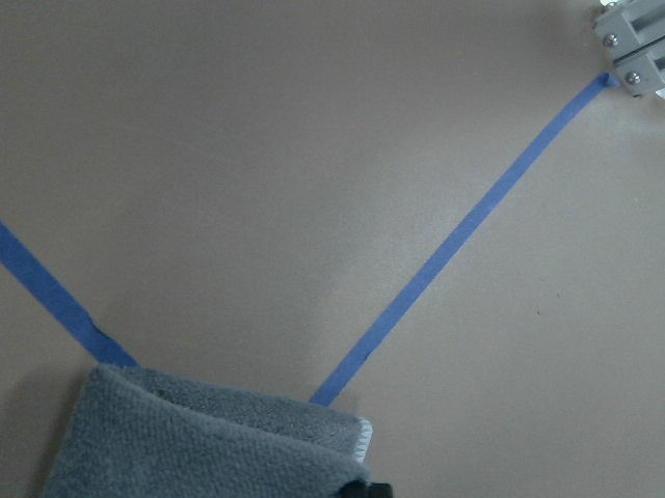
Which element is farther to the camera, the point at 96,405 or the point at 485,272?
the point at 485,272

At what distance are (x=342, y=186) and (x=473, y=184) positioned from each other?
89mm

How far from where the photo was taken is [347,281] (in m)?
0.252

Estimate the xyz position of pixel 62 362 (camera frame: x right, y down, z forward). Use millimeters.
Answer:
(-109, 45, 194)

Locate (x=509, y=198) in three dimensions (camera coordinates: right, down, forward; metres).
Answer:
(0.112, -0.033, 0.305)

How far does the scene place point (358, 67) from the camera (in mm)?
269

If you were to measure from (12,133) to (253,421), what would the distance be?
15.4cm

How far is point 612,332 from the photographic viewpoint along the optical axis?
33.2 centimetres

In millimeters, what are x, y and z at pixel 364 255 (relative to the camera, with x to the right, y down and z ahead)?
(17, 3, 258)

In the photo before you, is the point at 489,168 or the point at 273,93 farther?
the point at 489,168

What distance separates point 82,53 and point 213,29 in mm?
61

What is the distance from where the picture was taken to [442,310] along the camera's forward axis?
27.5 cm

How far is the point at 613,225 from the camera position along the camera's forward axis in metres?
0.343

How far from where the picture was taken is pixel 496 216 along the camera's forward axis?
0.982ft

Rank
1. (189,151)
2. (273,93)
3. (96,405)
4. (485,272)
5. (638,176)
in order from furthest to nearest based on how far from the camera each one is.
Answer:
(638,176) → (485,272) → (273,93) → (189,151) → (96,405)

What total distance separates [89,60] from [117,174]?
2.04 inches

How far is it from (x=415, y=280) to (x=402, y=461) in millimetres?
96

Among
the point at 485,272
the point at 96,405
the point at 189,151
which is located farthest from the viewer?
the point at 485,272

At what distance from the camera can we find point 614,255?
0.341m

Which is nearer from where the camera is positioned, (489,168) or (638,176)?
(489,168)

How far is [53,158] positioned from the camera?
0.659 feet

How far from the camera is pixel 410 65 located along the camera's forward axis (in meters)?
0.284

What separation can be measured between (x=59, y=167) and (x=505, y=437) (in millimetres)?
273
